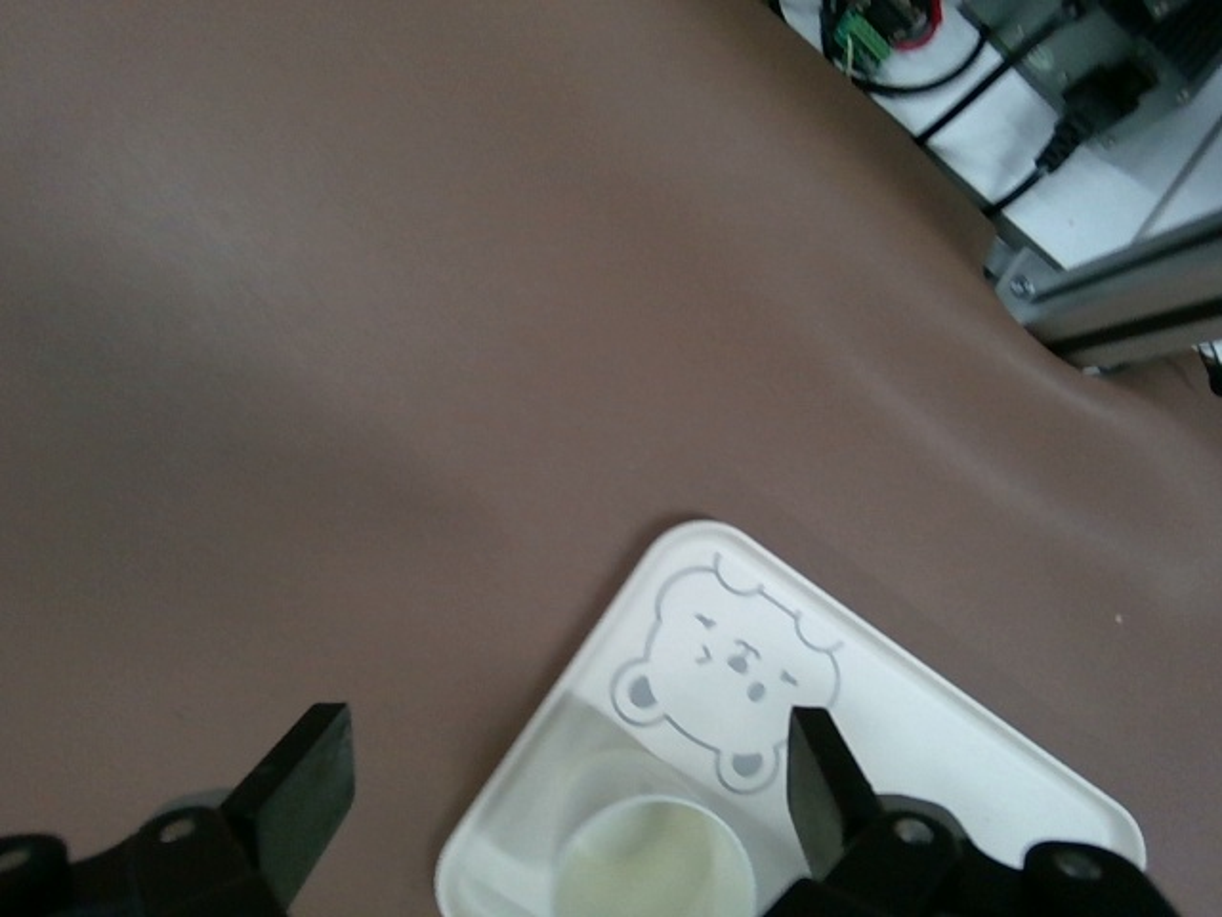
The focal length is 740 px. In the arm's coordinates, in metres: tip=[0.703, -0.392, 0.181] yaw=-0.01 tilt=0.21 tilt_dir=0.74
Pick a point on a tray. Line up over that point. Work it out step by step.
Tray: at (715, 640)
Spot straight below the gripper: (536, 622)
Error right in the picture ≈ 0.085 m
Error up in the picture ≈ -0.012 m
Picture right, in the arm's axes = (cos(yaw), sin(yaw)) = (cos(-0.01), sin(-0.01)) = (1.000, -0.010)
Picture up, in the arm's axes = (-sin(yaw), cos(yaw)) = (0.010, 1.000)
Move = error right × picture right + error up × picture up = 0.085 × (1.000, -0.010) + (-0.012) × (0.010, 1.000) = (0.085, -0.013) m
Goal = tip + move = (0.703, -0.392) + (0.085, -0.013) = (0.788, -0.405) m
Distance to move = √(0.085² + (-0.013)²) = 0.086 m
Lined up before the move (within 0.02 m)? 0.086 ≥ 0.02, so no
